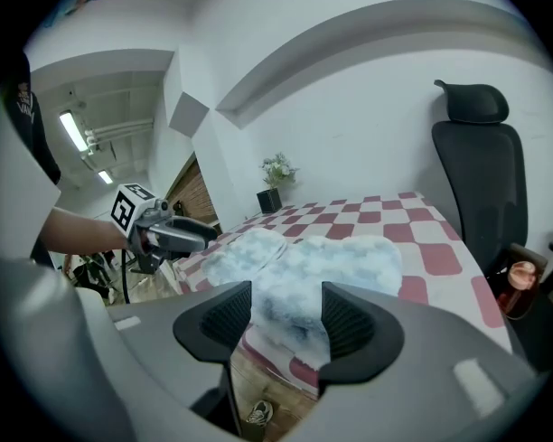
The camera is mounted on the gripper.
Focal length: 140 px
Tell me the distance between the point at (391, 147) and the point at (239, 187). Answer in inches. Just the number. 32.4
What's the range from the camera to the point at (239, 187), in inches? Just the number. 32.5
The point at (391, 147) is how far from the camera, in inches? Just the number. 15.7
Judging from the image, how far is the point at (168, 237) from the point at (370, 118), in inches? Just the number. 29.0
I want to know how far the point at (168, 237) is from the camera. Answer in inches. Just the number. 7.2
